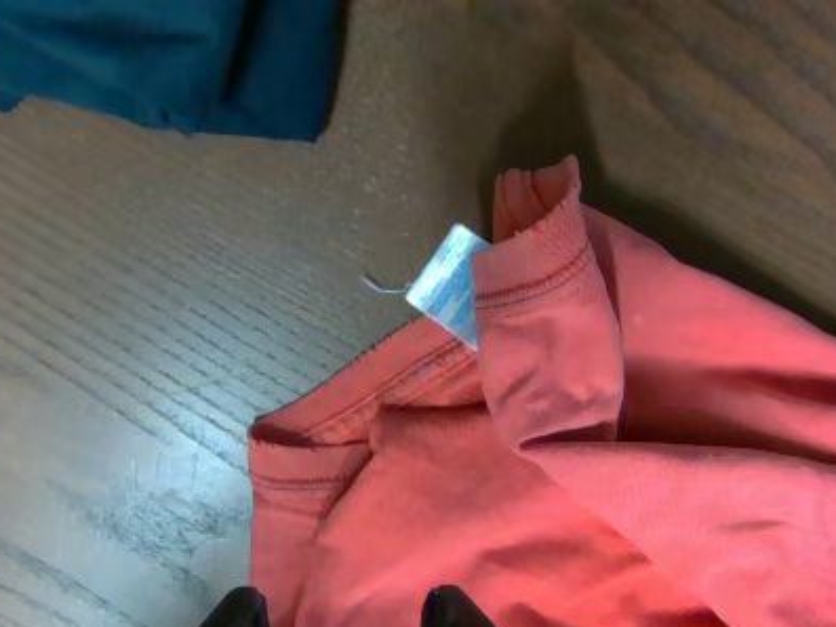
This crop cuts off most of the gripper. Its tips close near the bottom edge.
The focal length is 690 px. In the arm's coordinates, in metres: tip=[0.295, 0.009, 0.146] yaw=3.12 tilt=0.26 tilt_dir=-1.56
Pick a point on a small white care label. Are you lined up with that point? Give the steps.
Small white care label: pixel (441, 295)
Where the gripper would land: (347, 387)
Offset right in the picture ≈ 0.032 m
Offset up in the picture ≈ 0.033 m
Picture right, in the arm's axes = (cos(yaw), sin(yaw)) = (cos(3.12), sin(3.12)) = (-1.000, 0.022)
Picture up, in the arm's axes = (-sin(yaw), cos(yaw)) = (-0.022, -1.000)
Move = offset right × picture right + offset up × picture up = 0.032 × (-1.000, 0.022) + 0.033 × (-0.022, -1.000) = (-0.033, -0.032) m
Target = tip + move = (0.295, 0.009) + (-0.033, -0.032) = (0.262, -0.023) m
Length of the move = √((-0.033)² + (-0.032)²) = 0.046 m
Lined up (within 0.02 m)? 0.046 ≥ 0.02, so no
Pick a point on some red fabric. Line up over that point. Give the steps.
Red fabric: pixel (708, 501)
Where the gripper would land: (347, 387)
Offset right in the picture ≈ 0.120 m
Offset up in the picture ≈ -0.031 m
Picture right, in the arm's axes = (cos(yaw), sin(yaw)) = (cos(3.12), sin(3.12)) = (-1.000, 0.022)
Picture up, in the arm's axes = (-sin(yaw), cos(yaw)) = (-0.022, -1.000)
Move = offset right × picture right + offset up × picture up = 0.120 × (-1.000, 0.022) + (-0.031) × (-0.022, -1.000) = (-0.119, 0.034) m
Target = tip + move = (0.295, 0.009) + (-0.119, 0.034) = (0.176, 0.043) m
Length of the move = √((-0.119)² + 0.034²) = 0.124 m
Lined up already (within 0.02 m)? 0.124 ≥ 0.02, so no
